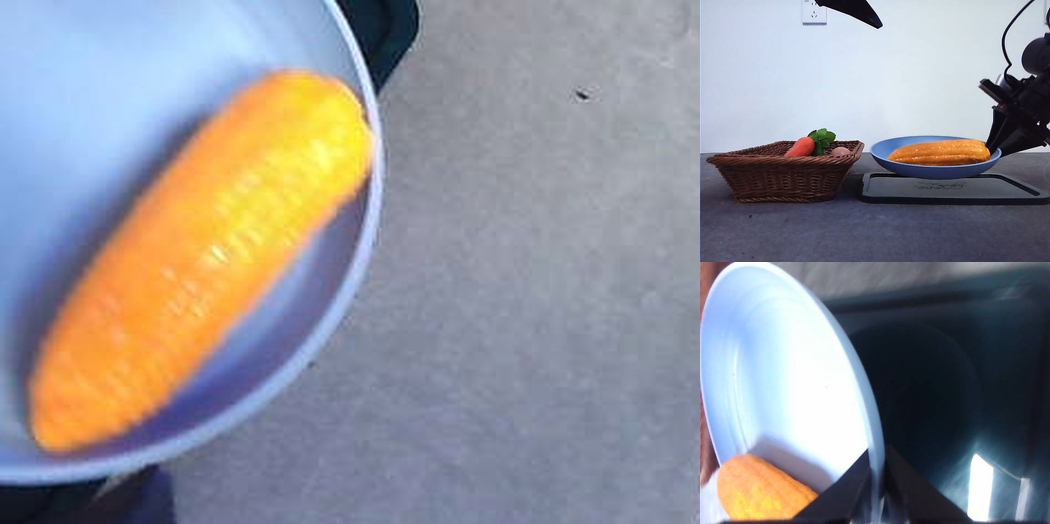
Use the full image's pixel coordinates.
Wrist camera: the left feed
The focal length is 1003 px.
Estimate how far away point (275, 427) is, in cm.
36.2
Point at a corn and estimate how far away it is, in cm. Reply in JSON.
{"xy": [203, 260], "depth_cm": 29.7}
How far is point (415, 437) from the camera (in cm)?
37.9
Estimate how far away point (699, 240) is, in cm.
44.6
